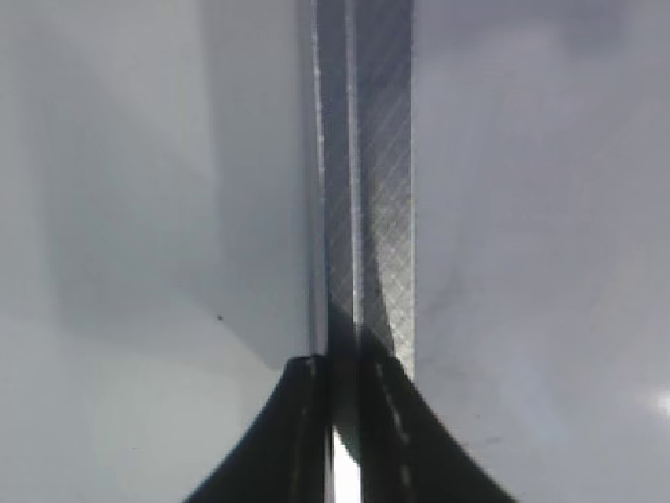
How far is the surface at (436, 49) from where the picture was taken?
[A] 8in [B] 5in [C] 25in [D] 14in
B
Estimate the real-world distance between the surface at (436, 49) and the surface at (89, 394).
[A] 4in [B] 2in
A
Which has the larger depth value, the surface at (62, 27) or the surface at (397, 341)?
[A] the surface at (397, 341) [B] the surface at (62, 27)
A
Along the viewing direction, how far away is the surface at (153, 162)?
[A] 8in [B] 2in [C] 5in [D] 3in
C
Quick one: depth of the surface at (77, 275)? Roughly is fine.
5in
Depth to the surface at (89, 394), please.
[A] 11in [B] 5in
B
